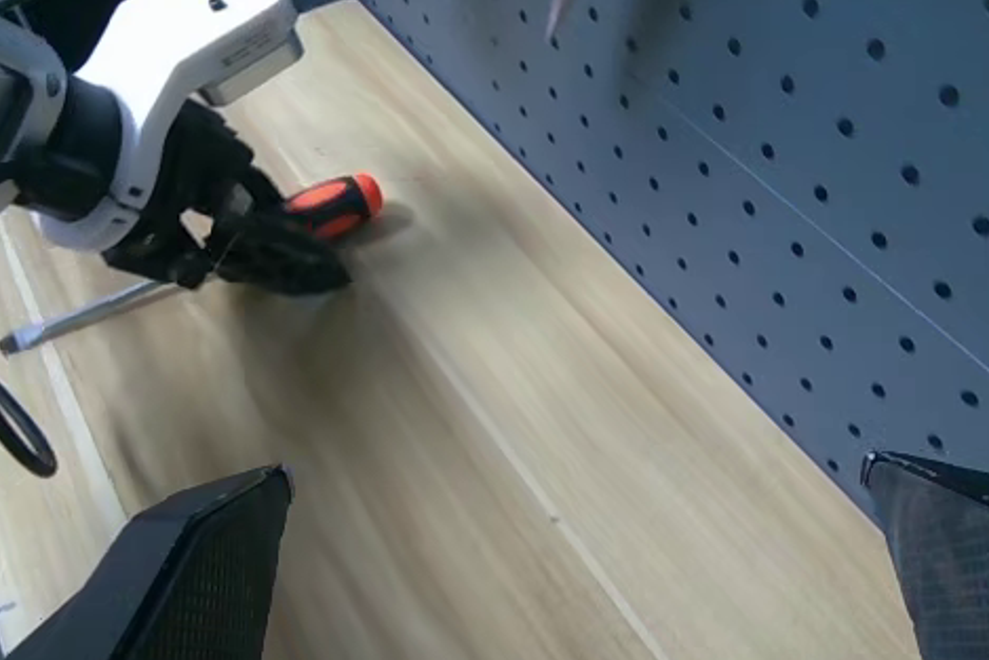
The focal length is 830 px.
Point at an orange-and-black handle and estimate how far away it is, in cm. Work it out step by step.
Pixel: (330, 207)
Endpoints: (325, 182), (347, 232)
Span in pixels = sqrt((347 - 325)**2 + (232 - 182)**2) = 55 px
True span ~ 2.5 cm
Depth = focal length * true span / span in pixels = 830 * 2.5 / 55 = 37.7 cm
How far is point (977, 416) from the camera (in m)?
0.251
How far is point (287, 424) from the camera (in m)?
0.331
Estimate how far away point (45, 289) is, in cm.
38.2
